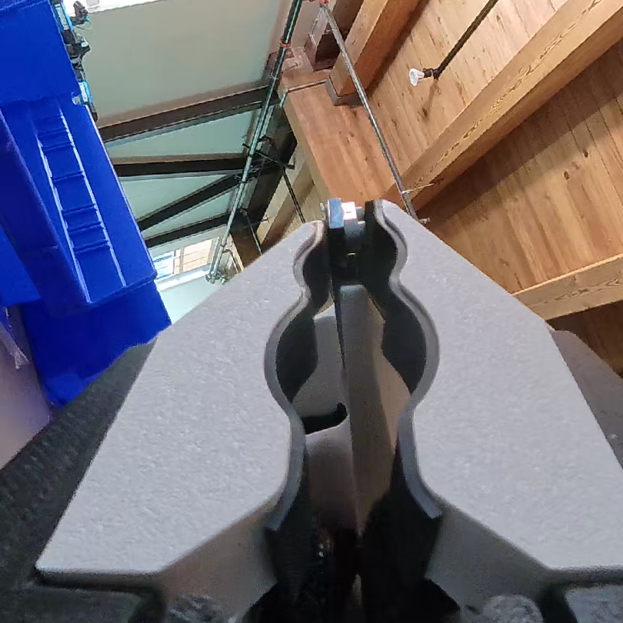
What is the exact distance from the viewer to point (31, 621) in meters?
0.063

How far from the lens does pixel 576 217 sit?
3653 millimetres

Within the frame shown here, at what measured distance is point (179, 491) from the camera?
0.075 metres

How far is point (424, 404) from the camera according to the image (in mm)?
83

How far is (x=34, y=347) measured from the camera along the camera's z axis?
0.502 meters

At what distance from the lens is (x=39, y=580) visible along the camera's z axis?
2.64 inches

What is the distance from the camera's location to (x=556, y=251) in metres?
3.950

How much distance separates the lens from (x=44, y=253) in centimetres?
39.9

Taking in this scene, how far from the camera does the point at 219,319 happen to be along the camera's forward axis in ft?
0.331
